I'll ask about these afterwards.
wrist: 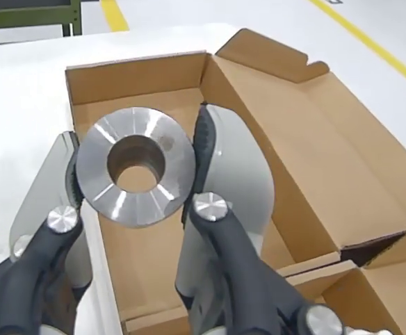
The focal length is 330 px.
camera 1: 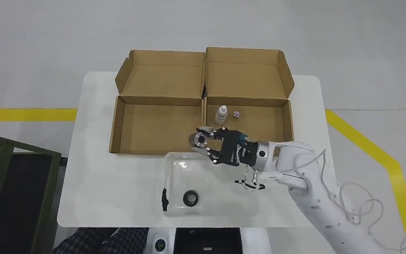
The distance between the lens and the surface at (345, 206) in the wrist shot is 386 millimetres.
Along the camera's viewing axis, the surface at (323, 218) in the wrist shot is 351 millimetres out.
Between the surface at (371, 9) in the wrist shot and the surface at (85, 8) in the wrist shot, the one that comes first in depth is the surface at (85, 8) in the wrist shot.
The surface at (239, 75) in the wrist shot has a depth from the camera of 481 millimetres.
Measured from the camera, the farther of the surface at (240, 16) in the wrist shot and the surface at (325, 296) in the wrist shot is the surface at (240, 16) in the wrist shot.
